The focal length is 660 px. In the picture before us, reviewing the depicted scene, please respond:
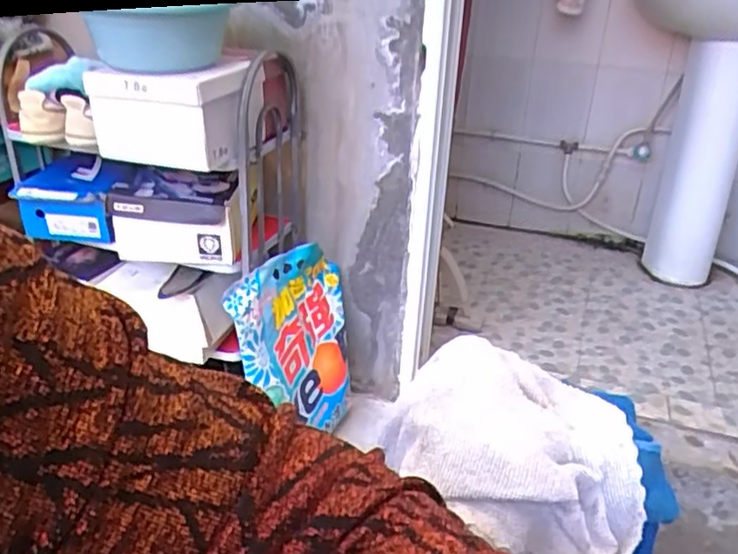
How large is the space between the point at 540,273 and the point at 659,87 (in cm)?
67.7

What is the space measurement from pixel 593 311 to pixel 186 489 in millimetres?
1800

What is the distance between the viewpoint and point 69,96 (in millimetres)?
1103

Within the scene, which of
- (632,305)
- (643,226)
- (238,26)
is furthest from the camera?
(643,226)

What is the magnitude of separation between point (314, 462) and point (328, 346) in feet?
3.756

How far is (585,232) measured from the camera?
2.423m

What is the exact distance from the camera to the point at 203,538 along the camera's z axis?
20.8 centimetres

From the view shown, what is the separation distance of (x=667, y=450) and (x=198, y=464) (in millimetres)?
305

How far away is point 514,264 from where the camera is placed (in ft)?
7.146

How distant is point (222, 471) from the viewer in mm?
217

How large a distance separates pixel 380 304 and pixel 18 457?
1.285 meters

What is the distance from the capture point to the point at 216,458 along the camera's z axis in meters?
0.219

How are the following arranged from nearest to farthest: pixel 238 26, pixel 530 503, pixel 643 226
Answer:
pixel 530 503
pixel 238 26
pixel 643 226

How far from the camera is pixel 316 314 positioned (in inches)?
53.48

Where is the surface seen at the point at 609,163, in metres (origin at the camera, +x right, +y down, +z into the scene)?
(0.821, -0.388, 2.245)

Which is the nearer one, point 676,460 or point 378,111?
point 676,460

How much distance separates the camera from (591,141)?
7.473 feet

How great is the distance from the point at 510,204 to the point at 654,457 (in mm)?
2327

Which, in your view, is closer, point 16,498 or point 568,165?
point 16,498

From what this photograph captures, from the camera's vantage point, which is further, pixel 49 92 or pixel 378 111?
pixel 378 111

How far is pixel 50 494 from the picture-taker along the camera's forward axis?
0.601 ft

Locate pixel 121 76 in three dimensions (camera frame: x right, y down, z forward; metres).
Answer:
(-0.395, -0.320, 1.049)

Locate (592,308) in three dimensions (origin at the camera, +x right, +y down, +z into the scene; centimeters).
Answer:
(63.9, 9.1, 188.4)
